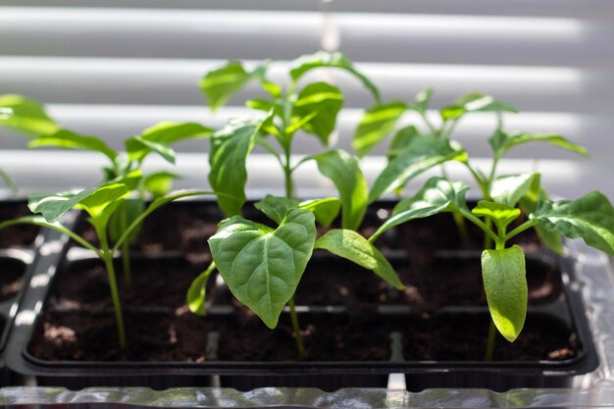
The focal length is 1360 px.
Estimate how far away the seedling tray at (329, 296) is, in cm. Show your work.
Edge pixels: (18, 307), (587, 318)
Real size ~ 17.5 cm
Size in the image = sqrt((587 - 18)**2 + (318 - 307)**2) = 569 px
Depth = focal length * real size / size in the image = 1360 * 17.5 / 569 = 41.8 cm
